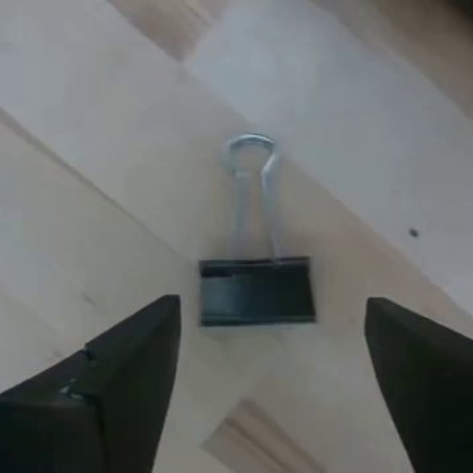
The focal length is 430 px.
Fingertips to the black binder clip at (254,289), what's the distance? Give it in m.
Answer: 0.016 metres
